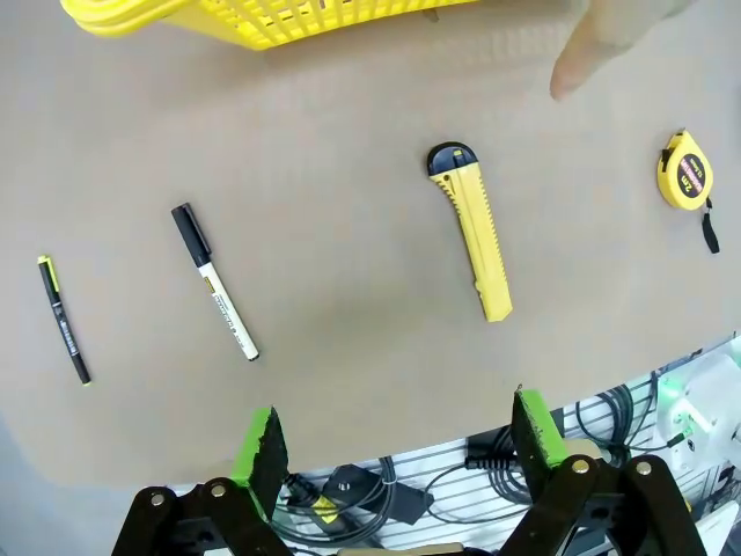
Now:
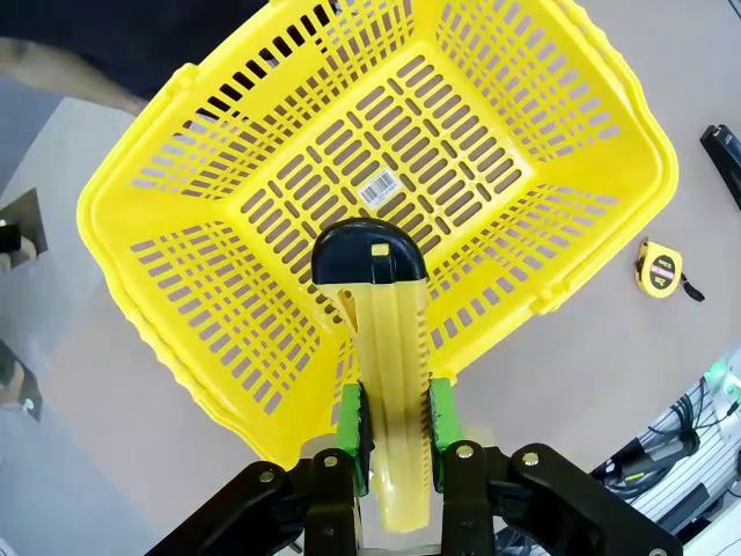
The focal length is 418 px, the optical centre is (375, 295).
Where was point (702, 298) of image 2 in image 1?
[716, 249]
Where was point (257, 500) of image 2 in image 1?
on the gripper
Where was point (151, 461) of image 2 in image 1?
out of view
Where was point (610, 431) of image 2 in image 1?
[565, 369]
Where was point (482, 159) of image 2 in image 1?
out of view
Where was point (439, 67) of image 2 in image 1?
out of view
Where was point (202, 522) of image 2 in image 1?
on the gripper
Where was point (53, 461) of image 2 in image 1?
out of view
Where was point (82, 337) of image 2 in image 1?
out of view
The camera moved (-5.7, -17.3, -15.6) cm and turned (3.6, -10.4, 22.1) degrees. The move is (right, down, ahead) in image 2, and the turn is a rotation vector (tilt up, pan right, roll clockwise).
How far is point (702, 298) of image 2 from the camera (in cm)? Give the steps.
In image 1: (716, 249)
Lens distortion: too large to triangulate
Depth ~ 42.2 cm
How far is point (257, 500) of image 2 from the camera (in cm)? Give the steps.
In image 1: it moves with the camera, so can't triangulate
Depth ~ 9.4 cm
